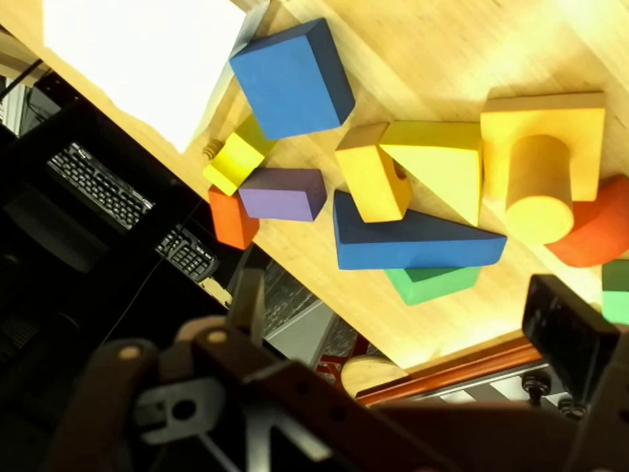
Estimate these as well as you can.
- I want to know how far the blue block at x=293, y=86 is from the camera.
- About 0.369 meters.
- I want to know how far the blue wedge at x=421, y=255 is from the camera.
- About 0.437 meters.
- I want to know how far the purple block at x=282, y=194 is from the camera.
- About 0.453 meters.
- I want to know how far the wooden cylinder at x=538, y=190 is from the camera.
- About 0.290 meters.
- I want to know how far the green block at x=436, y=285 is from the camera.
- About 0.455 meters.
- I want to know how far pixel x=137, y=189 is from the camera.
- About 1.062 meters.
